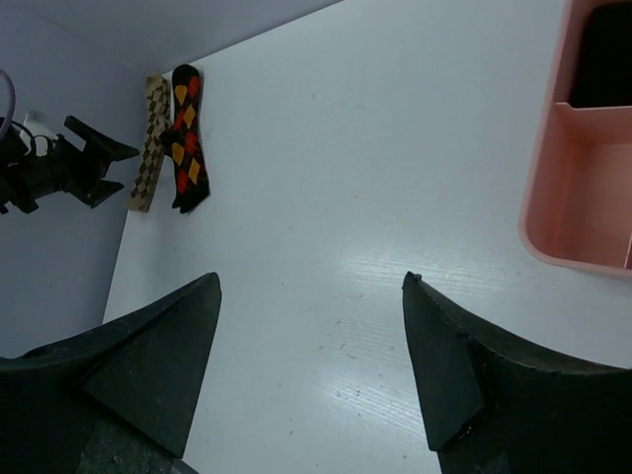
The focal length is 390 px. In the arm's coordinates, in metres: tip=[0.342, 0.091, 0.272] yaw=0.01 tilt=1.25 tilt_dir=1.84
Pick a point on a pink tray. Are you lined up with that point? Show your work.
Pink tray: pixel (576, 219)
Going straight down, the gripper lands at: (502, 321)
Error right in the image ≈ 0.070 m
Error up in the image ≈ 0.081 m
Image right, in the arm's axes = (cos(yaw), sin(yaw)) = (cos(0.01), sin(0.01)) = (1.000, 0.010)
Image up, in the arm's axes = (-sin(yaw), cos(yaw)) = (-0.010, 1.000)
Move = error right * image right + error up * image up = 0.070 * (1.000, 0.010) + 0.081 * (-0.010, 1.000) = (0.069, 0.082) m
Target = tip + move = (0.342, 0.091) + (0.069, 0.082) = (0.411, 0.173) m
Distance to move = sqrt(0.069^2 + 0.082^2) = 0.107 m
Lined up (within 0.02 m)? 0.107 >= 0.02, so no
